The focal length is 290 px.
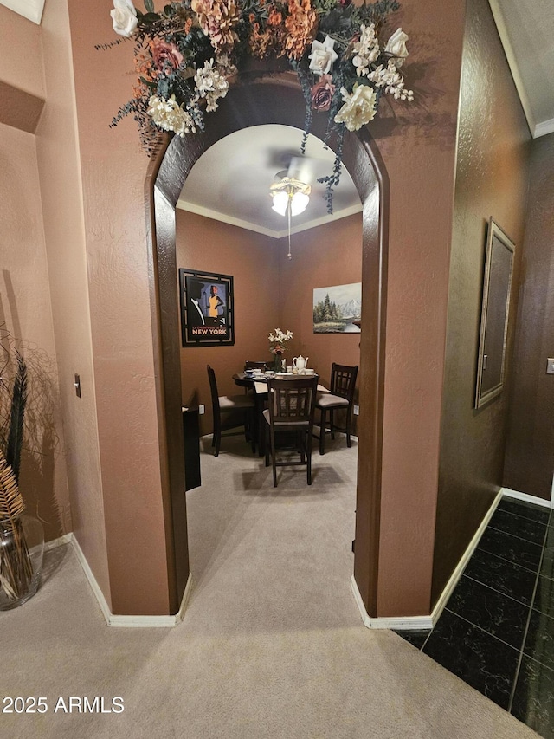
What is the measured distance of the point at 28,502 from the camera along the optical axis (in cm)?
180

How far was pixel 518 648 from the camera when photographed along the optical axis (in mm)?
1281

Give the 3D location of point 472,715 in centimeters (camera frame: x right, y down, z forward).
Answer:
(70, 124, 104)

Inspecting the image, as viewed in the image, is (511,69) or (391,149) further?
(511,69)

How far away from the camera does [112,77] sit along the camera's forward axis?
1.13 m

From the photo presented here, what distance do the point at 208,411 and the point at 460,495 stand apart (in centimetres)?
316

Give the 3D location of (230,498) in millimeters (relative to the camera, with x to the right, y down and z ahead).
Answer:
(-394, 1096, 2465)

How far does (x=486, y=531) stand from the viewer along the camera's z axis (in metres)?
2.07

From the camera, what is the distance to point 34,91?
4.85 feet

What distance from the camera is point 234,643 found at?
1296 millimetres

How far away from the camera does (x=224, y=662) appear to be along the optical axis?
47.9 inches

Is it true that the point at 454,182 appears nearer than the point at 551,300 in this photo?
Yes

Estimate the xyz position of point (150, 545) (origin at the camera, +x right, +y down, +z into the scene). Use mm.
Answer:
(-589, 816, 1346)

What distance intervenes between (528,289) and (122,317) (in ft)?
9.53

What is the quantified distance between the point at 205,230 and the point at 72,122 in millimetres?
2763

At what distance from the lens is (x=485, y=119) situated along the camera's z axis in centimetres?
142

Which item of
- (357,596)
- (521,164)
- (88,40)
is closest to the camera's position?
(88,40)

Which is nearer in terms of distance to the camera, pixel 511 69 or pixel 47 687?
pixel 47 687

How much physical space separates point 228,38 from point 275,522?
8.23 ft

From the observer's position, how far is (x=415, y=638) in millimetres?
1317

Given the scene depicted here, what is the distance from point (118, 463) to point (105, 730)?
34.9 inches

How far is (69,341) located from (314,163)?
2.54m

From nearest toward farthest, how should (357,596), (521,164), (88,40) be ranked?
(88,40) → (357,596) → (521,164)
